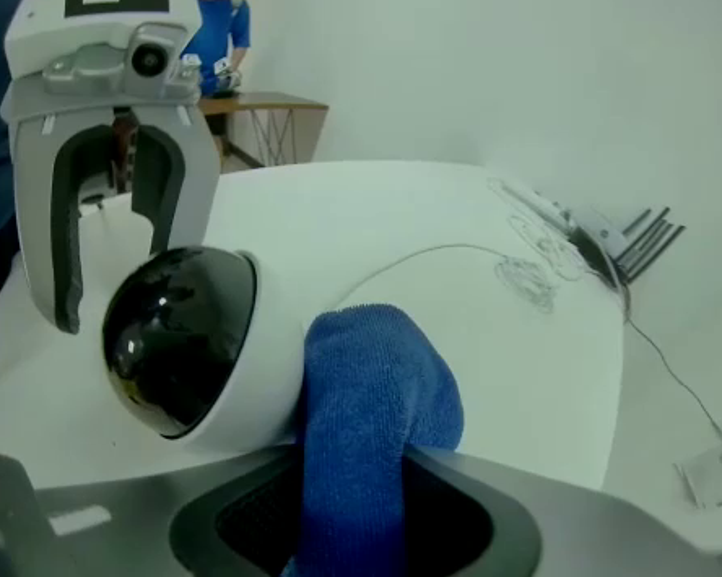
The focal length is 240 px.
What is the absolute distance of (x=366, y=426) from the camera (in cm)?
8.1

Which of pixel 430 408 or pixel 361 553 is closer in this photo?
pixel 361 553

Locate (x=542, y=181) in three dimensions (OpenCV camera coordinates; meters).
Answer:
(0.584, -0.367, 0.687)

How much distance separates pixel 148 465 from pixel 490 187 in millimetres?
811

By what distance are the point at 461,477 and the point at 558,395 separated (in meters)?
0.230

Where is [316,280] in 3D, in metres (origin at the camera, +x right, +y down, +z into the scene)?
(-0.042, -0.008, 0.230)

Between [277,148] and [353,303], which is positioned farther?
[277,148]

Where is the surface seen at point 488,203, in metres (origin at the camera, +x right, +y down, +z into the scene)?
(0.283, -0.195, 0.516)

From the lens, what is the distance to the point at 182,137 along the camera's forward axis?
0.105 meters

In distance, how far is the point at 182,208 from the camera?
0.103 metres

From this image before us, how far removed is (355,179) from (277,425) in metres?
0.414

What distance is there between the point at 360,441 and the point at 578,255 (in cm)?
63.9

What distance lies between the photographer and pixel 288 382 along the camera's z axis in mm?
85

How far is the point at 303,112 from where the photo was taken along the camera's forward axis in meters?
1.339

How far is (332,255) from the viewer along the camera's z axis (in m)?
0.261

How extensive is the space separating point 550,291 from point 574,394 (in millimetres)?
164

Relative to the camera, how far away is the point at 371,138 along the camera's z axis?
1130mm

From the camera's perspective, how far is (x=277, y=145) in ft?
5.211

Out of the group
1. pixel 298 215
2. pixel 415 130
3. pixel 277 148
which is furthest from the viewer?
pixel 277 148

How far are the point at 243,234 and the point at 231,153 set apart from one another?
94.26 inches

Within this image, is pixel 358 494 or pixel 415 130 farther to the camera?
pixel 415 130

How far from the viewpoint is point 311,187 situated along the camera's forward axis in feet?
1.192

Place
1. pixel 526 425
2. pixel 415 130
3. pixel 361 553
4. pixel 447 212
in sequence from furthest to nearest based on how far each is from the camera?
1. pixel 415 130
2. pixel 447 212
3. pixel 526 425
4. pixel 361 553
